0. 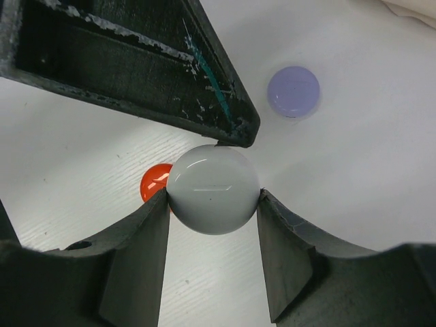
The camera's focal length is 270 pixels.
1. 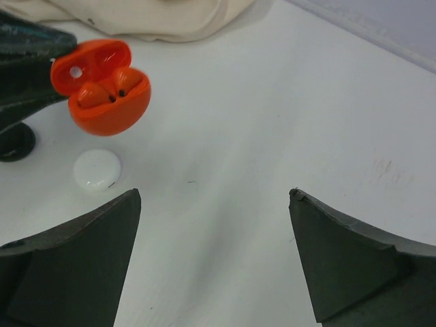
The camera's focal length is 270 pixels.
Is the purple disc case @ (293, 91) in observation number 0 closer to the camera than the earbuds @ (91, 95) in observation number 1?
Nope.
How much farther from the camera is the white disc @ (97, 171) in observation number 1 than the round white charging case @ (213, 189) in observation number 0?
15.2 cm.
